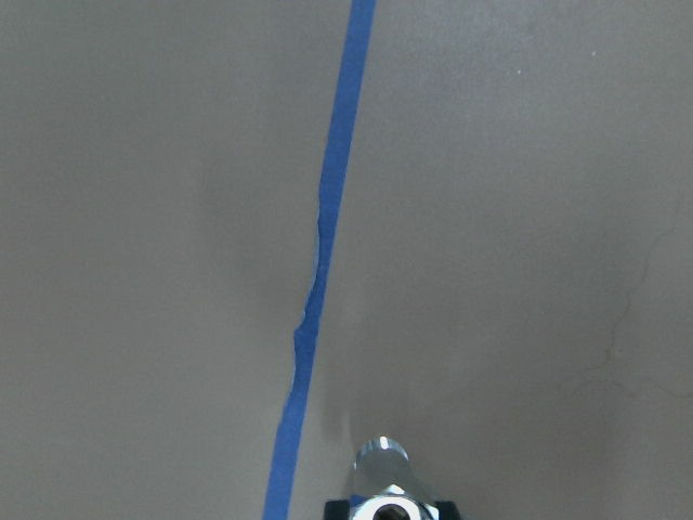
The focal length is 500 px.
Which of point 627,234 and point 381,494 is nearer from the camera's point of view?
point 381,494

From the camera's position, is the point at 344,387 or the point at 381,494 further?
the point at 344,387

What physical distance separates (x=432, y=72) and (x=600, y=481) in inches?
6.92

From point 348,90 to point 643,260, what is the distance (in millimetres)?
137

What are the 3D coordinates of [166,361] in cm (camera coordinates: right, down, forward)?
(-7.5, 4.3, 20.8)

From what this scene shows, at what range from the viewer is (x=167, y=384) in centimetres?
20.7

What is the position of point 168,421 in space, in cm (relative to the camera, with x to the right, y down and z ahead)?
(-7.4, 6.8, 20.6)

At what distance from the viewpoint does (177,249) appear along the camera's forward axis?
21.0 centimetres

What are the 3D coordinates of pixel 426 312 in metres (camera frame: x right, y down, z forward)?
(0.032, 0.022, 0.201)

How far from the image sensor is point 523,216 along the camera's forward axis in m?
0.20

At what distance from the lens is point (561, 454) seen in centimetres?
19.5

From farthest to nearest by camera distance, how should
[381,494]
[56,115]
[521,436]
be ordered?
[56,115] > [521,436] > [381,494]

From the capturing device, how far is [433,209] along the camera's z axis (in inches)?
8.01

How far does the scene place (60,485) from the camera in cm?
20.8

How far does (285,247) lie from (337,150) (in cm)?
4.6

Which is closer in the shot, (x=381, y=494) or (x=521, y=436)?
(x=381, y=494)

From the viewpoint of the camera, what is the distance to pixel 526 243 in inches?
7.88

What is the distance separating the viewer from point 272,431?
0.667 feet

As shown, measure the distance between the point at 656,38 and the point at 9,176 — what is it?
0.28 meters

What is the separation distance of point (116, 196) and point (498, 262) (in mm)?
162

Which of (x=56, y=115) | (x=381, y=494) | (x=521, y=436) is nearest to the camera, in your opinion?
(x=381, y=494)

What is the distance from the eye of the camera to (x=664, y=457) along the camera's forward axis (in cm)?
19.2

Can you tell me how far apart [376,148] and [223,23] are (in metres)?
0.09
